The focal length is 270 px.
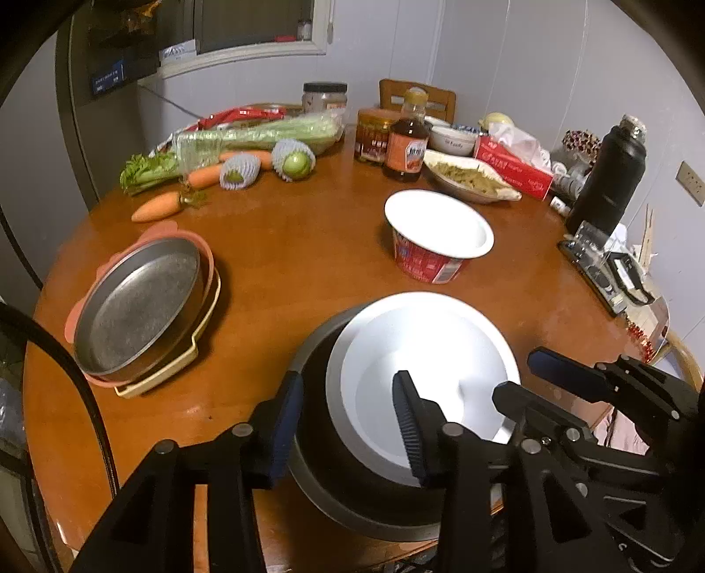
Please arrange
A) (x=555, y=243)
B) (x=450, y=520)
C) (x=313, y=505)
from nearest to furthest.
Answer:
(x=450, y=520) → (x=313, y=505) → (x=555, y=243)

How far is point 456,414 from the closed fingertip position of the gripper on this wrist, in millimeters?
69

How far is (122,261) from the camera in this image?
0.19m

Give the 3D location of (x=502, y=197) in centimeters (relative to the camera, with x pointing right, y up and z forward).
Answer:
(24.2, 17.5, 35.3)

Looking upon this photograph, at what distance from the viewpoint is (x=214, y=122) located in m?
0.35

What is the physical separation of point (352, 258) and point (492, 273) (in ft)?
0.53

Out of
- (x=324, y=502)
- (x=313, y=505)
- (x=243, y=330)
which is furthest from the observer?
(x=243, y=330)

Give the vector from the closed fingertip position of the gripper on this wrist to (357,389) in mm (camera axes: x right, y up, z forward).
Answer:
(4, -8, 7)

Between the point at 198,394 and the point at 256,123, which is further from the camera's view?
the point at 256,123

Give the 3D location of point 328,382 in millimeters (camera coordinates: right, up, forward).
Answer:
(-10, -36, 127)

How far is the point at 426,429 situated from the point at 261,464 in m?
0.05

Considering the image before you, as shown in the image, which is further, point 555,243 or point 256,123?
point 256,123

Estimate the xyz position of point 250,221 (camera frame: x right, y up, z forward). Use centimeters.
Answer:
(-11.8, 10.3, 29.7)

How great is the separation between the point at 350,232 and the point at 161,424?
0.866 ft

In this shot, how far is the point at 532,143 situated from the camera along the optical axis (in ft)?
1.25

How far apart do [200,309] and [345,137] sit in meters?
0.54

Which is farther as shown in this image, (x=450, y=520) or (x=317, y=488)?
(x=317, y=488)

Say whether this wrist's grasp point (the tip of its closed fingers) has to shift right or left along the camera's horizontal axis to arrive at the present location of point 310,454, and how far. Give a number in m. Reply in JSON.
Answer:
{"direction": "left", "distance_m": 0.019}

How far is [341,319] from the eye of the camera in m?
0.17

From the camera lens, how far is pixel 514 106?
0.71 meters

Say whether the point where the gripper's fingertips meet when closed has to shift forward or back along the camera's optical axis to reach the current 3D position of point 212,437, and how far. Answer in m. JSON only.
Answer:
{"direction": "forward", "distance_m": 0.020}

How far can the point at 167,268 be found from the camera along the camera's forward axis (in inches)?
7.92

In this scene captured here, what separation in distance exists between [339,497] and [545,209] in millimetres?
609

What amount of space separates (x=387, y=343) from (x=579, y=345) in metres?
0.25

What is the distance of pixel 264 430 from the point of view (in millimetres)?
77

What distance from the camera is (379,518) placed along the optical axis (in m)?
0.10

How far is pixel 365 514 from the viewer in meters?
0.10
